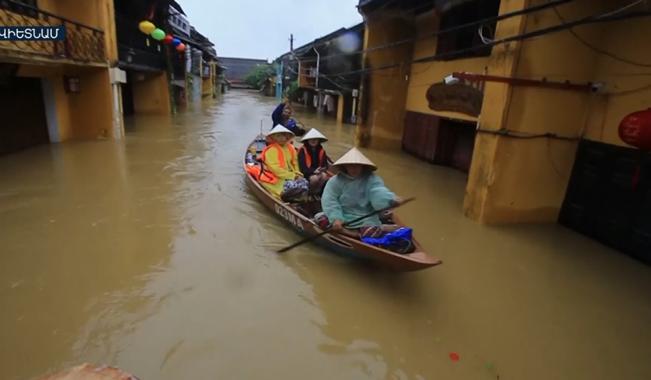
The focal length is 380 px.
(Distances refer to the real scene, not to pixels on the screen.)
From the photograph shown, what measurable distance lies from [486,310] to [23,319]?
435cm

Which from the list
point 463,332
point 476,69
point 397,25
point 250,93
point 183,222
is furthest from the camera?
point 250,93

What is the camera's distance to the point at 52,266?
411cm

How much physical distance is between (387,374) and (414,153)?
8.99 meters

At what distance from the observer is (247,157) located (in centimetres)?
785

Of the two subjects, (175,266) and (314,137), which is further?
(314,137)

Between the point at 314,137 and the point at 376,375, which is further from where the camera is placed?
the point at 314,137

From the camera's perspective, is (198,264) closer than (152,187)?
Yes

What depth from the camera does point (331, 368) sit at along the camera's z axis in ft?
9.88

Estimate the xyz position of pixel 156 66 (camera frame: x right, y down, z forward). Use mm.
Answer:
(-7167, -5226, 15901)

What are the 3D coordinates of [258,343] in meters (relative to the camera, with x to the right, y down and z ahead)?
(-0.58, 1.32, 3.21)

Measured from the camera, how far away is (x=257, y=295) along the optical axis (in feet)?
12.9

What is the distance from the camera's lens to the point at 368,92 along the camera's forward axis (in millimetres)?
11827

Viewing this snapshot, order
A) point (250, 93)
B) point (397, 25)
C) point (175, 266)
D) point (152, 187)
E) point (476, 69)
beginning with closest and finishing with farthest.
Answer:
point (175, 266)
point (152, 187)
point (476, 69)
point (397, 25)
point (250, 93)

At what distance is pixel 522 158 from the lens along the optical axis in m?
5.65

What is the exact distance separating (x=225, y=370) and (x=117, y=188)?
518 centimetres

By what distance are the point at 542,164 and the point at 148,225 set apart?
5989mm

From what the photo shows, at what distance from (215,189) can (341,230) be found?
12.6ft

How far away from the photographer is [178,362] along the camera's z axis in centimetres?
294

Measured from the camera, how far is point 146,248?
4.73 metres

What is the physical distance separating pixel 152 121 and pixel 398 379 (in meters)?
15.7

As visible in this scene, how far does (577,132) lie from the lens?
19.1 ft

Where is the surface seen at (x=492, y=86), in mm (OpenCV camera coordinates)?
(2476, -1537, 5555)
